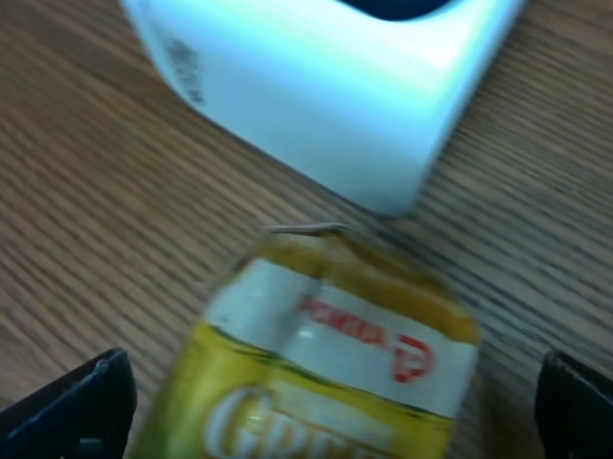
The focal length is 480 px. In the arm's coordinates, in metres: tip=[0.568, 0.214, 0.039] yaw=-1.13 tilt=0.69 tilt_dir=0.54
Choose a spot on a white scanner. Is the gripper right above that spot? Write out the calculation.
White scanner: at (323, 42)
Spot straight below the gripper: (344, 362)
Offset right in the picture ≈ 0.000 m
Offset up in the picture ≈ 0.065 m
Picture right, in the arm's axes = (cos(yaw), sin(yaw)) = (cos(-1.13), sin(-1.13)) = (0.427, -0.904)
Picture up, in the arm's axes = (-sin(yaw), cos(yaw)) = (0.904, 0.427)
Move = offset right × picture right + offset up × picture up = 0.000 × (0.427, -0.904) + 0.065 × (0.904, 0.427) = (0.059, 0.028) m
Goal = tip + move = (0.568, 0.214) + (0.059, 0.028) = (0.627, 0.242) m
Distance to move = √(0.059² + 0.028²) = 0.065 m
Lined up (within 0.02 m)? 0.065 ≥ 0.02, so no
